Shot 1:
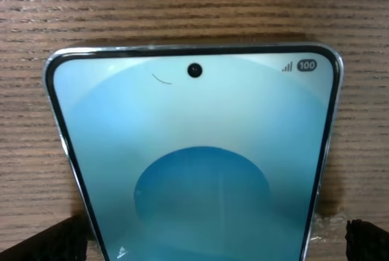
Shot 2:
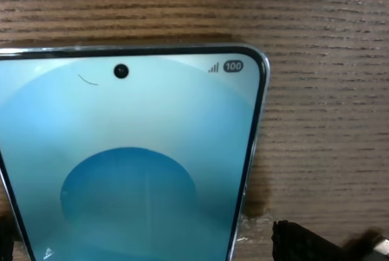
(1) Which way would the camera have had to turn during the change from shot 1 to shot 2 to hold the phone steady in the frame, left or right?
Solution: Left.
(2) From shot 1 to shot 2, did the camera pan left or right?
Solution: Right.
